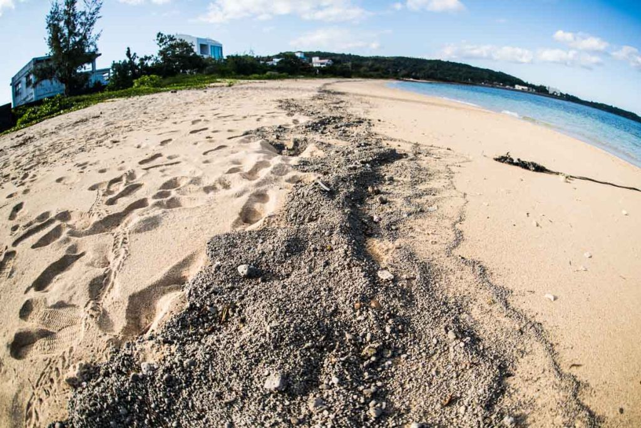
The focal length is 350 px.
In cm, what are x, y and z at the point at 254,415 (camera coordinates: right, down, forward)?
(-29, 87, 150)

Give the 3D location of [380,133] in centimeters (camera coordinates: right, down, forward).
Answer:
(95, -128, 552)

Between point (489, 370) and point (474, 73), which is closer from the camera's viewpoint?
point (489, 370)

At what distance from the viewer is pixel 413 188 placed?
3520mm

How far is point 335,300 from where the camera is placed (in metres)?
1.94

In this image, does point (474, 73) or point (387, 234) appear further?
point (474, 73)

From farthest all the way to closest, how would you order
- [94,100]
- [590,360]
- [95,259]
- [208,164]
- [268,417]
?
[94,100], [208,164], [95,259], [590,360], [268,417]

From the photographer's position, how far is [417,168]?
4.05 meters

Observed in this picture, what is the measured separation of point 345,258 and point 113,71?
23889mm

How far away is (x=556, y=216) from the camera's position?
334 centimetres

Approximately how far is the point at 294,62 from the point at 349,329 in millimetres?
35043

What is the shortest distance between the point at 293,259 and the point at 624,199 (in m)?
4.11

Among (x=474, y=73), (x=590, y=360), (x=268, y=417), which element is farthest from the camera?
(x=474, y=73)

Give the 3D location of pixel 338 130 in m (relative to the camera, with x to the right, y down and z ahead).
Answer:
(0.28, -1.29, 5.36)

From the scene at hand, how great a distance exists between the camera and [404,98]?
14.0m

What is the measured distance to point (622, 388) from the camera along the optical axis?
1707 mm

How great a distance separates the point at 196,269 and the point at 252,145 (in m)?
2.43

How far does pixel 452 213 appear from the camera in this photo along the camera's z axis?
313 centimetres

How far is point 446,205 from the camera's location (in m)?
3.27

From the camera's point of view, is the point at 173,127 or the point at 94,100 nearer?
the point at 173,127

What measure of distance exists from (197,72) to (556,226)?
88.0 ft

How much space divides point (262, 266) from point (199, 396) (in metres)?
0.80

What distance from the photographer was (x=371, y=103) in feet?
32.8
